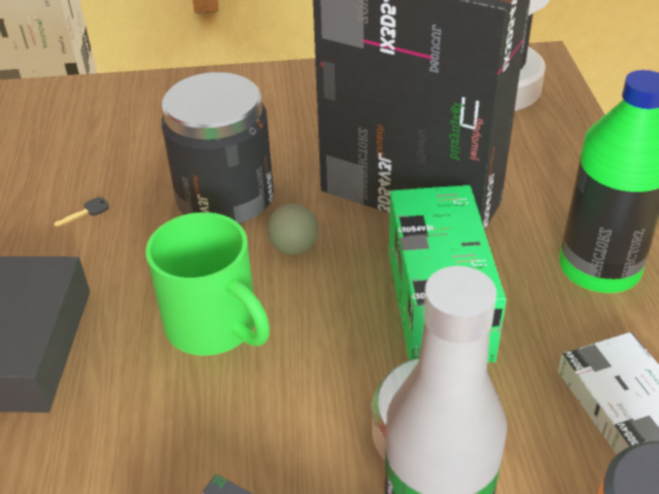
Query: Which is closer to where the photo was taken from, the key at x=90, y=209 or the bottle at x=448, y=396?
Result: bottle
Query: Where along the depth axis is the jar at x=218, y=146, counting from the camera? Report lengths in centimeters. No need to be exact.
Result: 69
Query: Looking at this photo, what's the depth of the ball at x=292, y=228? Report lengths in centimeters. No need to be exact.
Result: 69
Query: How far is pixel x=76, y=64 from me, looking through this camera? Report lengths in centimeters. No need to be exact.
Result: 191
Query: Am I right that pixel x=93, y=215 is closer to the camera than pixel x=426, y=69, or not?
Result: No
